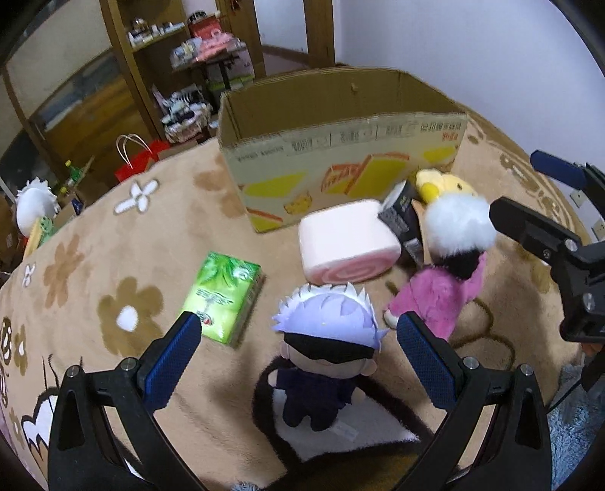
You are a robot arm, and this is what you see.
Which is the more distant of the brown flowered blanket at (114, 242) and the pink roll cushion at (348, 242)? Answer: the brown flowered blanket
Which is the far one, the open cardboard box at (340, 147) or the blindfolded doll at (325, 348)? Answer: the open cardboard box
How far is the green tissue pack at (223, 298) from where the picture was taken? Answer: 17.7 centimetres
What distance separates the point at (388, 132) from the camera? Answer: 16.9 centimetres
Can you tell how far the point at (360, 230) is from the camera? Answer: 17.7 centimetres
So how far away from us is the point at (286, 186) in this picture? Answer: 19.7 centimetres
